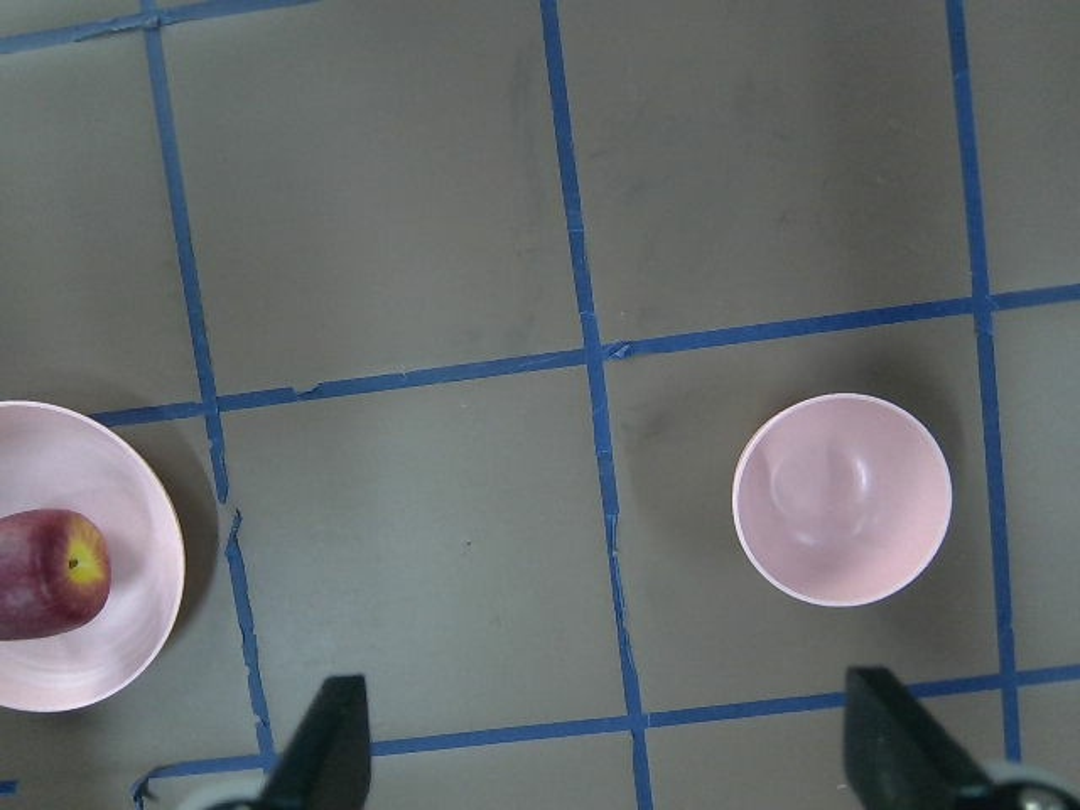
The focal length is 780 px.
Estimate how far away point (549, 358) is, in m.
0.48
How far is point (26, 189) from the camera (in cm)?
48.4
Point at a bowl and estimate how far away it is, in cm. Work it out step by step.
Position in the image: (841, 493)
Edge pixels: (842, 394), (842, 606)
Apparent span = 606 - 394 = 212 px
Actual span ~ 11.9 cm
Depth = focal length * actual span / apparent span = 780 * 11.9 / 212 = 43.8 cm
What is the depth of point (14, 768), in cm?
52.2
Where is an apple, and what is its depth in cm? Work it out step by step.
Position in the image: (54, 556)
Edge pixels: (55, 510), (55, 633)
Apparent span = 633 - 510 = 123 px
Actual span ~ 7.0 cm
Depth = focal length * actual span / apparent span = 780 * 7.0 / 123 = 44.4 cm
